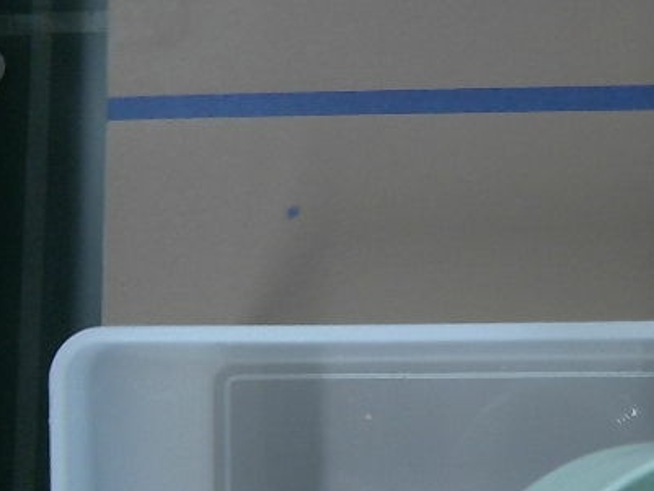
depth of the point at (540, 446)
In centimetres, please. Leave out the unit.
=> 28.1
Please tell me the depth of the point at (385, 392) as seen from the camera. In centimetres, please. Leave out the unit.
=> 29.5
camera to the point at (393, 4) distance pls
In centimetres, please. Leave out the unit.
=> 31.7
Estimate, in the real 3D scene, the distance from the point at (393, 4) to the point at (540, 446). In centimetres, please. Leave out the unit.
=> 18.7
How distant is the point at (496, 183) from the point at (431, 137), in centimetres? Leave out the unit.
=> 3.2
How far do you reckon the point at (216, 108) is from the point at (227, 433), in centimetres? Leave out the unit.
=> 13.3
